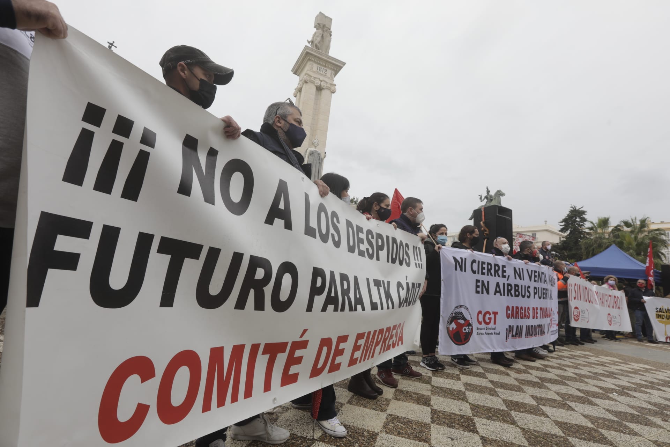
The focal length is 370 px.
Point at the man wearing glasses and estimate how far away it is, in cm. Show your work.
Location: (284, 137)
Endpoints: (267, 108), (322, 196)
Size in pixels = √((322 − 267)² + (196 − 108)²) = 104 px
True size ≈ 56.9 cm
Depth = focal length × true size / size in pixels = 370 × 56.9 / 104 = 202.4 cm
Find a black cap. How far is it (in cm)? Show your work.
Location: (196, 60)
Endpoints: (163, 54), (232, 74)
Size in pixels = √((232 − 163)² + (74 − 54)²) = 72 px
True size ≈ 30.6 cm
Depth = focal length × true size / size in pixels = 370 × 30.6 / 72 = 157.2 cm
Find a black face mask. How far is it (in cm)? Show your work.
Location: (203, 93)
Endpoints: (190, 68), (207, 108)
Size in pixels = √((207 − 190)² + (108 − 68)²) = 43 px
True size ≈ 19.2 cm
Depth = focal length × true size / size in pixels = 370 × 19.2 / 43 = 165.2 cm
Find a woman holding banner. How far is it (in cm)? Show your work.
Location: (327, 391)
Endpoints: (323, 430), (337, 174)
Size in pixels = √((337 − 323)² + (430 − 174)²) = 256 px
True size ≈ 136.4 cm
Depth = focal length × true size / size in pixels = 370 × 136.4 / 256 = 197.1 cm
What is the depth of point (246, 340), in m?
1.400
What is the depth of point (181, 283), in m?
1.229
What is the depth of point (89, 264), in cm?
105.5
